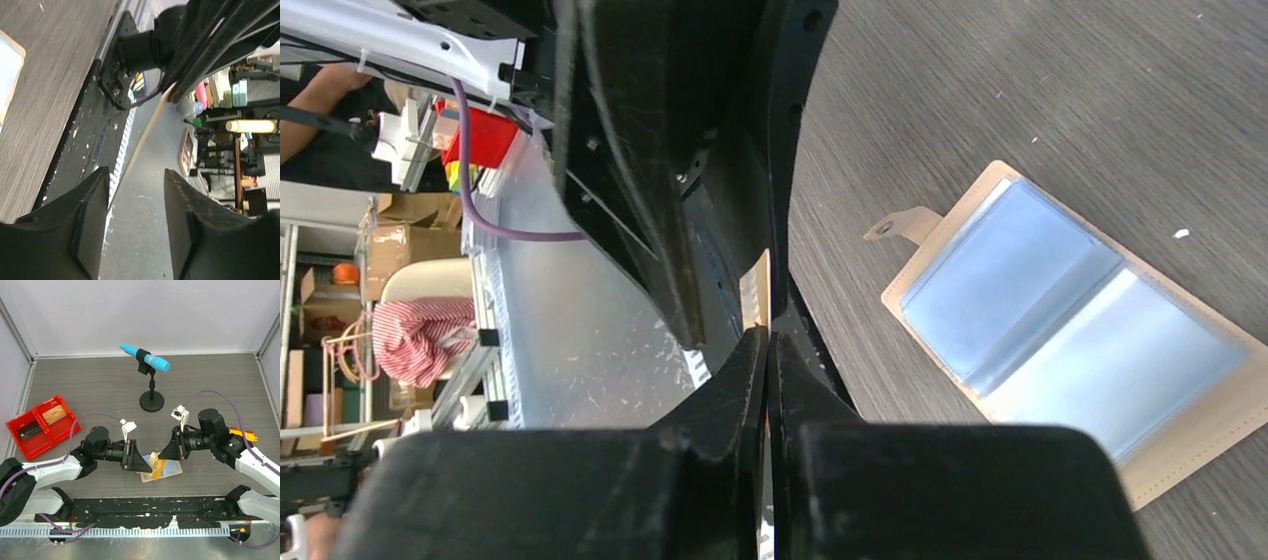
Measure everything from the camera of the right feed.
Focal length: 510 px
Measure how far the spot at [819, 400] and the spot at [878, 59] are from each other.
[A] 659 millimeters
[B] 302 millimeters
B
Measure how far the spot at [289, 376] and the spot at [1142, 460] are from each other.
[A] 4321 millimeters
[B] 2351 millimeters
A
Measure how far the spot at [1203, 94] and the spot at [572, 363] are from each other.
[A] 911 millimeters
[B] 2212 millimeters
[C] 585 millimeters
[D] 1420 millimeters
C
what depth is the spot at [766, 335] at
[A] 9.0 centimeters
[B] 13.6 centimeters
B
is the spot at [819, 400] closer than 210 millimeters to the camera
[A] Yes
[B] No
A
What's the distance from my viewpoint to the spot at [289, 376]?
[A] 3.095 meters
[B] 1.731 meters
A
